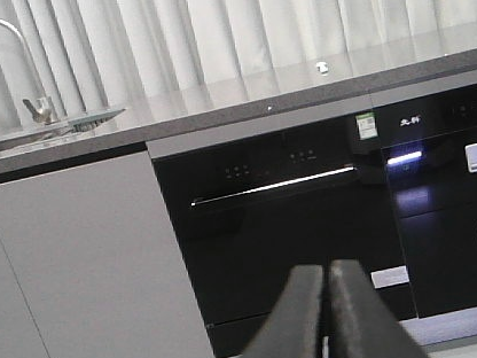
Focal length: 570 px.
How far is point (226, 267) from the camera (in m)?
1.551
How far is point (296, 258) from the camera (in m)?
1.551
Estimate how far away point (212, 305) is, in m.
1.585
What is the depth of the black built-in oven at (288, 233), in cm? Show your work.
True size: about 57.2 cm
Edges: (185, 259), (391, 209)
Size in pixels = sqrt((391 - 185)^2 + (259 - 209)^2) = 212 px
Distance from the camera = focal length * true size / size in pixels = 570 * 57.2 / 212 = 153.8 cm
